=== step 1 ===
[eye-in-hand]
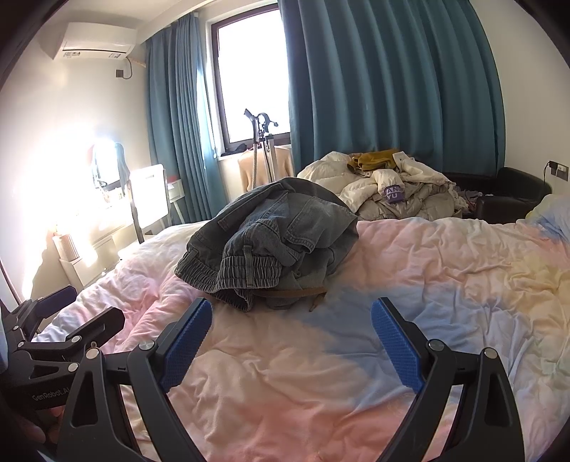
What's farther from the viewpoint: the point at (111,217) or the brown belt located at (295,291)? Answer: the point at (111,217)
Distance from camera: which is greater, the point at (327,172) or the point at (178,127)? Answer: The point at (178,127) is further away.
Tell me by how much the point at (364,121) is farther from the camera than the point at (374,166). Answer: About 0.254 m further away.
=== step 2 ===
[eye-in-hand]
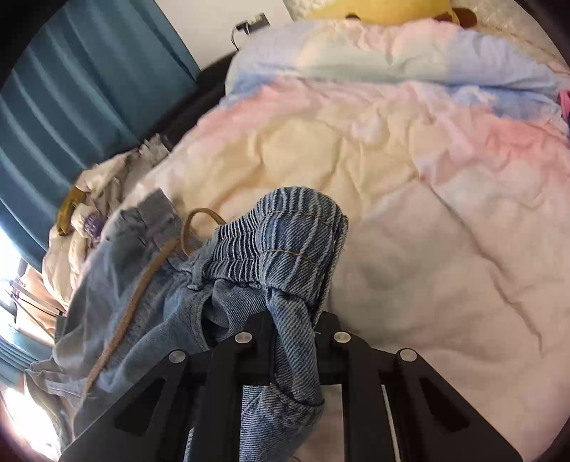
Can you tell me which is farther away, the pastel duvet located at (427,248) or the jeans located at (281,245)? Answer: Looks like the pastel duvet.
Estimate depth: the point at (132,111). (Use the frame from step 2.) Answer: Its depth is about 0.916 m.
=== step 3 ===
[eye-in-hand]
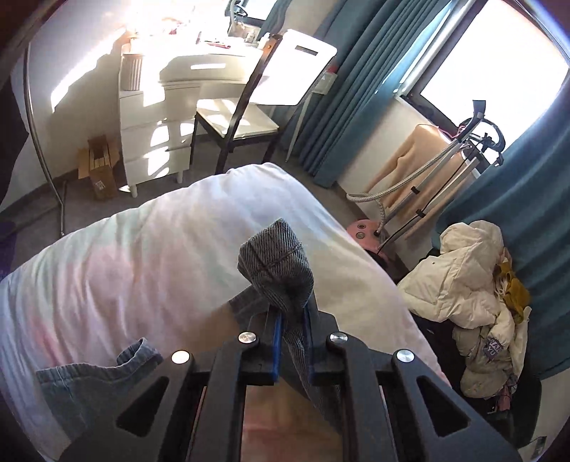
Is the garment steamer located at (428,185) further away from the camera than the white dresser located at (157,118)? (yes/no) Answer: yes
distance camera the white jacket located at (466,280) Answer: It's about 0.614 m away.
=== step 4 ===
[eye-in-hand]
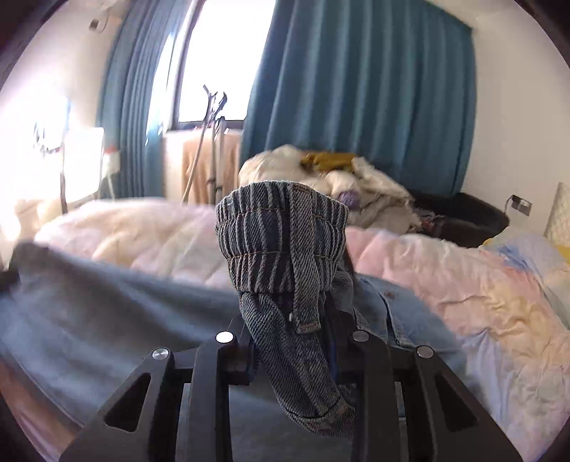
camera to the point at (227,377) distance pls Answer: I'd estimate 0.064 m.
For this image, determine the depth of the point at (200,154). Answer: The point at (200,154) sits about 1.187 m away.
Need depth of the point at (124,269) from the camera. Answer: Depth: 0.236 m.
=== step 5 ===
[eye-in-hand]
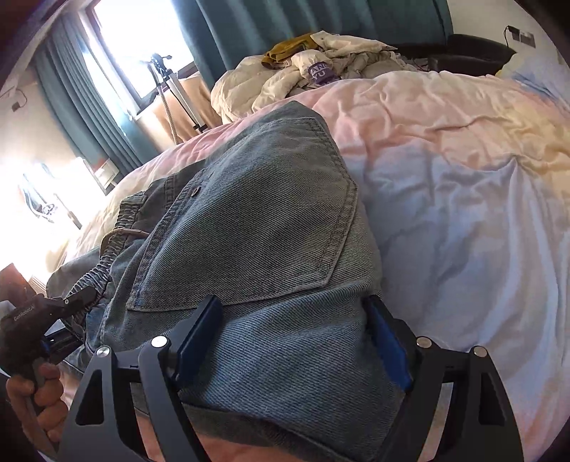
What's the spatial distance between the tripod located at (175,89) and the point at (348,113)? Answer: They're about 1.072 m apart.
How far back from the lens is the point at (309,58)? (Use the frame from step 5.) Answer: 0.606 m.
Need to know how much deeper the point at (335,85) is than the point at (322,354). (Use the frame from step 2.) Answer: The gap is 0.264 m.
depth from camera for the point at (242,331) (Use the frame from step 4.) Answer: Maybe 0.084 m.
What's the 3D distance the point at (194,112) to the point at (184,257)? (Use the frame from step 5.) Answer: That's roughly 1.197 m.
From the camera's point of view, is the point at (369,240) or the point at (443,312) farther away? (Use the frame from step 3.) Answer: The point at (369,240) lies farther out.
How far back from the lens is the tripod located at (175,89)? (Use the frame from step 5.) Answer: About 0.820 m from the camera.
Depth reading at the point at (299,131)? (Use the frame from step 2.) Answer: Around 0.264 m.
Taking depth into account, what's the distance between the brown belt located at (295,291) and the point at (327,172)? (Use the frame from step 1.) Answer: ~0.935 m
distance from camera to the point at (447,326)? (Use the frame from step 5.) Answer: The depth is 0.096 m.
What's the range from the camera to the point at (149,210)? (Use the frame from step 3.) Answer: Looks like 0.268 m.
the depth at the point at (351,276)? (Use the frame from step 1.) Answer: I'd estimate 0.414 m.
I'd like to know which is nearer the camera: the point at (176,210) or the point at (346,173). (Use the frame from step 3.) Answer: Looks like the point at (176,210).
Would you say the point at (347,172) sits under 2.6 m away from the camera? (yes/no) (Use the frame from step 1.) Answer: yes
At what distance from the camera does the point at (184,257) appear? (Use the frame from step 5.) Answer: Somewhere near 0.118 m.
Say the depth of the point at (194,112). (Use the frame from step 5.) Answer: 0.967 m from the camera.
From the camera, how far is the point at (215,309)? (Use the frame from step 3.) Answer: 0.226 m.
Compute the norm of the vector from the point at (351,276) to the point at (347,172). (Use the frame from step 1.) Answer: Around 0.907 m.
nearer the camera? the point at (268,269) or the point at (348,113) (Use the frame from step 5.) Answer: The point at (268,269) is closest.
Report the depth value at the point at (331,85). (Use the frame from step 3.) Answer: About 1.094 m.
